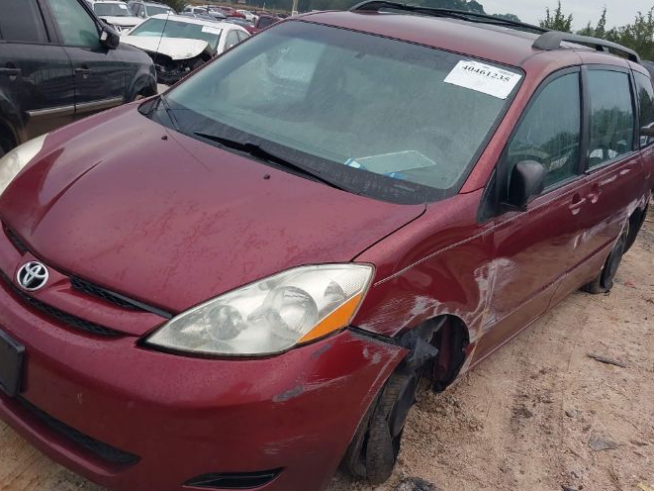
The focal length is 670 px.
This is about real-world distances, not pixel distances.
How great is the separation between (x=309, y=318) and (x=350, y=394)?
0.30 metres

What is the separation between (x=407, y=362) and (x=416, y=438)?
80 cm

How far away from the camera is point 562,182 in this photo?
3.41 meters

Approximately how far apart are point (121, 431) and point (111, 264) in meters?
0.52

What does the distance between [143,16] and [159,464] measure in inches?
1071

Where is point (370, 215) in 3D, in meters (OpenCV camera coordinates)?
(0.15, -0.11, 2.36)

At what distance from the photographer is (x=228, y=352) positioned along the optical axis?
1.98 m

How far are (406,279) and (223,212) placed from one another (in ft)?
2.23

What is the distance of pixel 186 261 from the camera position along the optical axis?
2131 millimetres

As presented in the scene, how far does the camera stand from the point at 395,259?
2.26 metres

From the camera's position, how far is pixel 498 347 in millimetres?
3403

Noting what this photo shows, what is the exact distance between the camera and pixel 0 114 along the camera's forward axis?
436 centimetres

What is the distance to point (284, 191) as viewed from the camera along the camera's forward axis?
247 cm

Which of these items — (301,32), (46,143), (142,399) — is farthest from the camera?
(301,32)

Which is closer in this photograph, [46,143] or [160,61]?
[46,143]

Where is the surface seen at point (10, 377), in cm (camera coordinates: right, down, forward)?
(-100, 42, 212)

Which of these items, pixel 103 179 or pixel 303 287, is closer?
pixel 303 287

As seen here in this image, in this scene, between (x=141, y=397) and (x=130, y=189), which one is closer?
(x=141, y=397)

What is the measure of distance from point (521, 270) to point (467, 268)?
0.63 metres

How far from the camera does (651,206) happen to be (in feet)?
30.8

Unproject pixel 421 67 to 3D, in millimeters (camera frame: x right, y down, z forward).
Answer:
(440, -820, 3091)

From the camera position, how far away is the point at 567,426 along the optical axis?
3413 mm

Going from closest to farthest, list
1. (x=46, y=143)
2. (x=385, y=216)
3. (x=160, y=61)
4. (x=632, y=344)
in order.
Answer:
1. (x=385, y=216)
2. (x=46, y=143)
3. (x=632, y=344)
4. (x=160, y=61)
